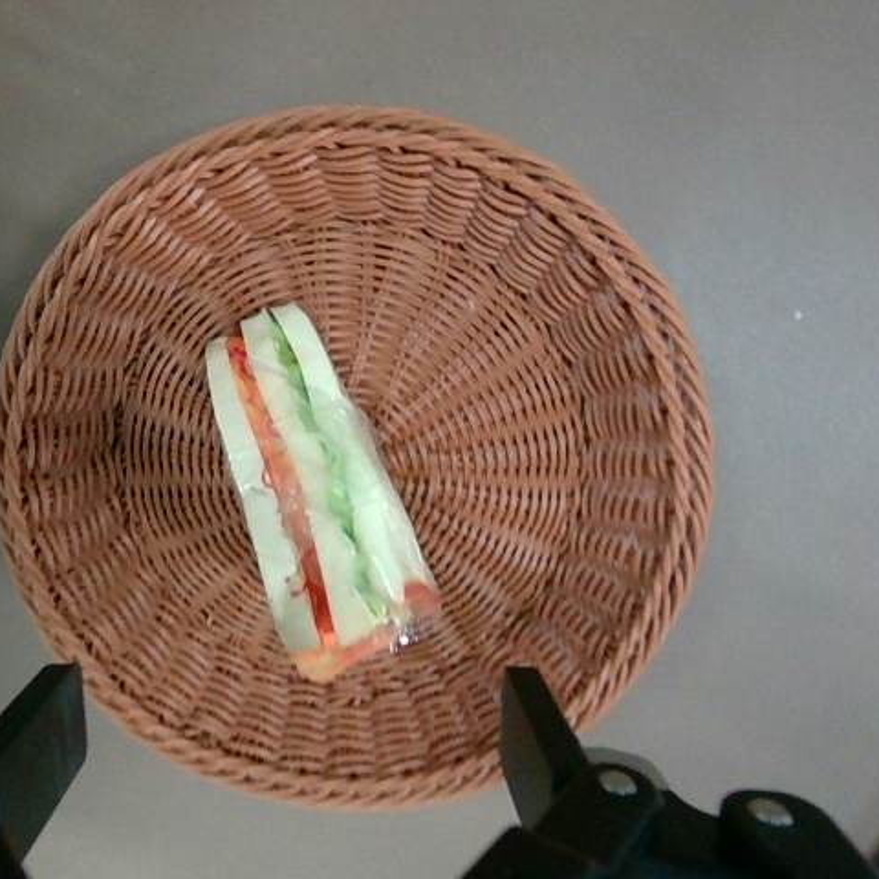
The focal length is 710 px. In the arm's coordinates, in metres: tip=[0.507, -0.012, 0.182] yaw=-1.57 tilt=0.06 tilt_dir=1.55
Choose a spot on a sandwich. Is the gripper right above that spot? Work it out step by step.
Sandwich: pixel (312, 495)
Going straight down, the gripper lands at: (323, 584)
Offset right in the picture ≈ -0.006 m
Offset up in the picture ≈ 0.022 m
Picture right, in the arm's axes = (cos(yaw), sin(yaw)) = (cos(-1.57), sin(-1.57)) = (0.001, -1.000)
Picture up, in the arm's axes = (-sin(yaw), cos(yaw)) = (1.000, 0.001)
Move = offset right × picture right + offset up × picture up = -0.006 × (0.001, -1.000) + 0.022 × (1.000, 0.001) = (0.022, 0.006) m
Goal = tip + move = (0.507, -0.012) + (0.022, 0.006) = (0.529, -0.006) m
Distance to move = √(0.022² + 0.006²) = 0.023 m
Lined up (within 0.02 m)? 0.023 ≥ 0.02, so no
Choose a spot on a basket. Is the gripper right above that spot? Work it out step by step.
Basket: pixel (568, 367)
Going straight down, the gripper lands at: (323, 584)
Offset right in the picture ≈ 0.100 m
Offset up in the picture ≈ 0.062 m
Picture right, in the arm's axes = (cos(yaw), sin(yaw)) = (cos(-1.57), sin(-1.57)) = (0.001, -1.000)
Picture up, in the arm's axes = (-sin(yaw), cos(yaw)) = (1.000, 0.001)
Move = offset right × picture right + offset up × picture up = 0.100 × (0.001, -1.000) + 0.062 × (1.000, 0.001) = (0.062, -0.100) m
Goal = tip + move = (0.507, -0.012) + (0.062, -0.100) = (0.569, -0.112) m
Distance to move = √(0.062² + (-0.100)²) = 0.118 m
Lined up (within 0.02 m)? 0.118 ≥ 0.02, so no
